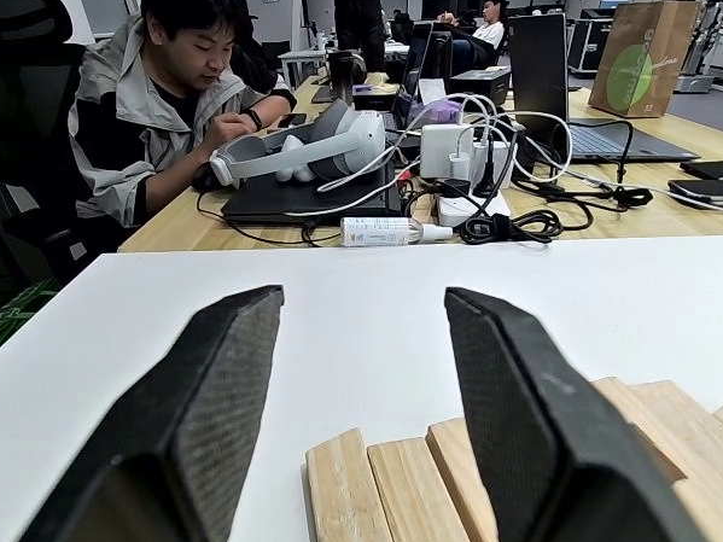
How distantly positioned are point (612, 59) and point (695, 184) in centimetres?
74.3

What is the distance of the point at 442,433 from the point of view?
0.22 meters

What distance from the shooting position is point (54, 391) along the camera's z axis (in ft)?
0.94

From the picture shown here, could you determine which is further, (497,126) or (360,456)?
(497,126)

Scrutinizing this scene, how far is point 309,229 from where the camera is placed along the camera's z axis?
1.692 feet

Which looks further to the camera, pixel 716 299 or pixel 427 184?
pixel 427 184

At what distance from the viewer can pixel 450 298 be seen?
0.10 meters

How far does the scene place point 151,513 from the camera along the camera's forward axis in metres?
0.05

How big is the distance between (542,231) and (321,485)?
41.3 cm

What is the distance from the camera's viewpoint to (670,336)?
309mm

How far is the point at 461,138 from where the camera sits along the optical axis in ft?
1.81

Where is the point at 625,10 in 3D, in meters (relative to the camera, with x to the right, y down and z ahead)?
(0.732, -0.720, 1.022)

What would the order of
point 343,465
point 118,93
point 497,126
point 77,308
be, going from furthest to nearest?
point 118,93 > point 497,126 > point 77,308 > point 343,465

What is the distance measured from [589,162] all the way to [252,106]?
2.944 feet

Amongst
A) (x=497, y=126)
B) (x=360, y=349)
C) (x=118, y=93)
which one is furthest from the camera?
(x=118, y=93)

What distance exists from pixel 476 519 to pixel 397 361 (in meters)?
0.13

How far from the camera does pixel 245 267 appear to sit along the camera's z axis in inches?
17.00

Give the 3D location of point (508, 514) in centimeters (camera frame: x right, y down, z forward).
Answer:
(2.6, 4.2, 6.2)

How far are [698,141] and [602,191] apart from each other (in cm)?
44.2

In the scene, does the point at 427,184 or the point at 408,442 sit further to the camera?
the point at 427,184

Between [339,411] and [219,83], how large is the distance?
0.98 metres

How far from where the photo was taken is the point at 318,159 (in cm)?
56.5

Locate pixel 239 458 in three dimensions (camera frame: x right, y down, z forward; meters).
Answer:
(-0.024, 0.037, 0.071)
